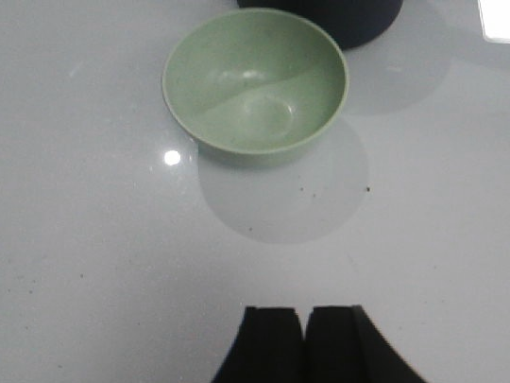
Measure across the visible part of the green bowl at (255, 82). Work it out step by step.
Actual size ≈ 13.8 cm
Opposite edges: (162, 82), (348, 82)
Size in the image = 348 - 162 = 186 px
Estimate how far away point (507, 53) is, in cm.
44.2
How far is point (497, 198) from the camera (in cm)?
37.4
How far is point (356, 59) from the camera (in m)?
0.43
